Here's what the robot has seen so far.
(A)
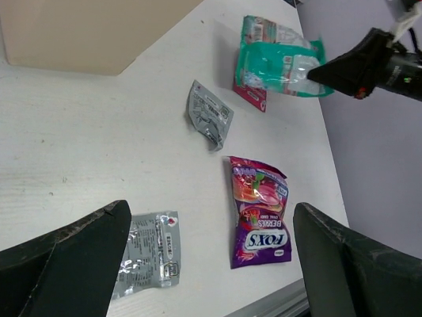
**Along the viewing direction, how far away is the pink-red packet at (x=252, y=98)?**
approx. 23.7 in

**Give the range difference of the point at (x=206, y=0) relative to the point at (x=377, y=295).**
approx. 20.5 in

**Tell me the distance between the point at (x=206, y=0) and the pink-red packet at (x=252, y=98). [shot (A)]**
approx. 7.7 in

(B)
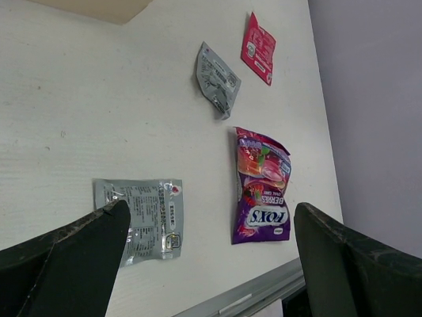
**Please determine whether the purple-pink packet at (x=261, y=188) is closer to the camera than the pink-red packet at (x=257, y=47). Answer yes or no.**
yes

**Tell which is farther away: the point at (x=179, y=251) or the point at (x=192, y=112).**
the point at (x=192, y=112)

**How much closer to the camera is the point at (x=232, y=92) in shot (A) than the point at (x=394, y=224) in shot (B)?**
6.4 in

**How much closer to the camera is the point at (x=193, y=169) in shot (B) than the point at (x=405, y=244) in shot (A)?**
12.1 in

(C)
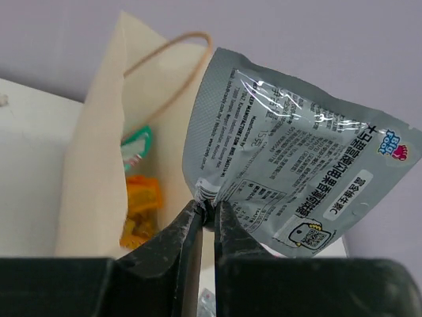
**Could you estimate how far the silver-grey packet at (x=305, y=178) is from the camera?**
approx. 5.4 in

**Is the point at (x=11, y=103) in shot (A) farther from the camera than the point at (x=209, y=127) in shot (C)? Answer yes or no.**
yes

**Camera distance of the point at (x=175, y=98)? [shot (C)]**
approx. 18.0 in

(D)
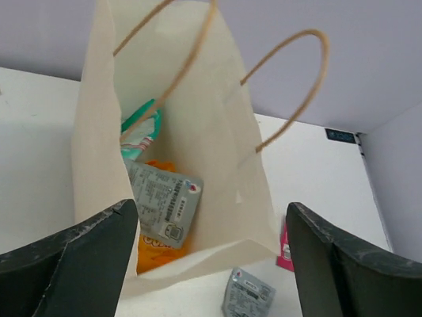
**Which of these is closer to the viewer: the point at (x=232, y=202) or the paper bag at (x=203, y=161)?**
the point at (x=232, y=202)

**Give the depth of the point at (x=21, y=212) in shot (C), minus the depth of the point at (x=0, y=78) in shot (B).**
8.5 in

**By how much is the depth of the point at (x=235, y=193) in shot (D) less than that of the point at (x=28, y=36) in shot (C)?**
8.2 in

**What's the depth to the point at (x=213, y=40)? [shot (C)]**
approx. 20.9 in

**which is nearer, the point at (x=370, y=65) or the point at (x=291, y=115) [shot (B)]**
the point at (x=291, y=115)

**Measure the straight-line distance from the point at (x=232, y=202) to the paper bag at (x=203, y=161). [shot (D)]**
approx. 3.1 in

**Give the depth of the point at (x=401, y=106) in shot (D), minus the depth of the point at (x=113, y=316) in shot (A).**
17.4 in

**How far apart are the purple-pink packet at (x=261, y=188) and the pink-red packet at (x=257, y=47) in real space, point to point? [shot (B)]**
approx. 10.7 in

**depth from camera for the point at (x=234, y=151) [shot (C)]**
approx. 5.0 in

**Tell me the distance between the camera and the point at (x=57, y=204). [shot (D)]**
approx. 18.6 in

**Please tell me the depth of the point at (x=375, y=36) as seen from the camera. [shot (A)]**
approx. 17.7 in

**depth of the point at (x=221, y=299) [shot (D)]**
approx. 20.1 in

